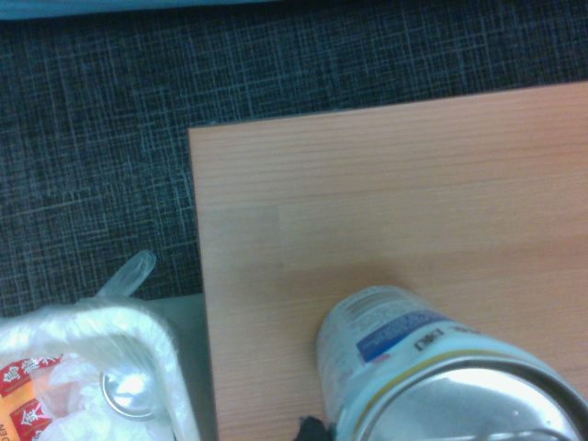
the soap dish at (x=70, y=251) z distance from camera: Not in the image.
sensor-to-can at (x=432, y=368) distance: 0.137 metres.
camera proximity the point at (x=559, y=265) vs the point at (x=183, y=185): The point at (x=559, y=265).
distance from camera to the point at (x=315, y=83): 0.728 metres.
